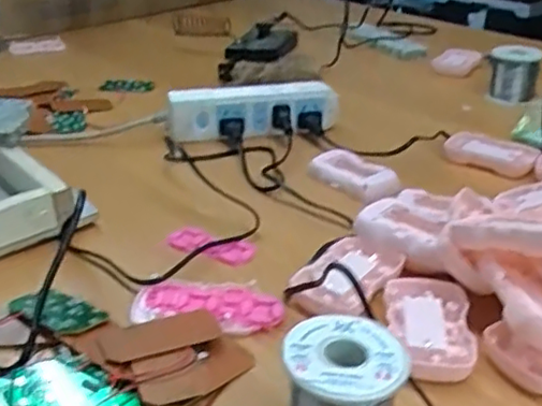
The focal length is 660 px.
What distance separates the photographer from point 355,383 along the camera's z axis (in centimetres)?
31.3

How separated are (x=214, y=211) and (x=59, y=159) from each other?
22.8cm

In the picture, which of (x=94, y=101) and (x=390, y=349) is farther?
(x=94, y=101)

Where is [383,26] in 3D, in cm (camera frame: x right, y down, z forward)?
(20.6, -32.2, 120.7)

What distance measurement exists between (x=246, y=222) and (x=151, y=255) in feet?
0.271

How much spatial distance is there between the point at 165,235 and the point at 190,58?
2.044ft

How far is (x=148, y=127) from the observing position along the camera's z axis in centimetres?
74.9

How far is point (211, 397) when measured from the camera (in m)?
0.385

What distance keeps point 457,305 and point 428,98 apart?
0.574 meters

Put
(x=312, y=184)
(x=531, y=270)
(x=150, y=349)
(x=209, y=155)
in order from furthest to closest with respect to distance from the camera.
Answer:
1. (x=209, y=155)
2. (x=312, y=184)
3. (x=531, y=270)
4. (x=150, y=349)

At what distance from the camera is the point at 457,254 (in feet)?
1.508

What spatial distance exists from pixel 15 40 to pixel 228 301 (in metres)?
0.889

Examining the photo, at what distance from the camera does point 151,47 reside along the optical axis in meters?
1.108

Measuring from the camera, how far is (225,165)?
68.9 centimetres

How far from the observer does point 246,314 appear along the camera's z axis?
0.448 m

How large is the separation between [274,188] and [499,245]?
0.250 meters

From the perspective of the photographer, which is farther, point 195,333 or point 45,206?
point 45,206

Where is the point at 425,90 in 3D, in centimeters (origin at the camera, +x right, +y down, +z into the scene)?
(22.8, -16.5, 97.5)

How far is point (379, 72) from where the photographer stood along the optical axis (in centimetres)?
102.5

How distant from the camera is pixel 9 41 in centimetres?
115.8

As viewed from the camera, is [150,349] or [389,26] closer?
[150,349]

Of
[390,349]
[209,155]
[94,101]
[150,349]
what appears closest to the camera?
[390,349]

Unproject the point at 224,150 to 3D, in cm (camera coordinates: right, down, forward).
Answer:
(-5.0, -5.7, 71.8)
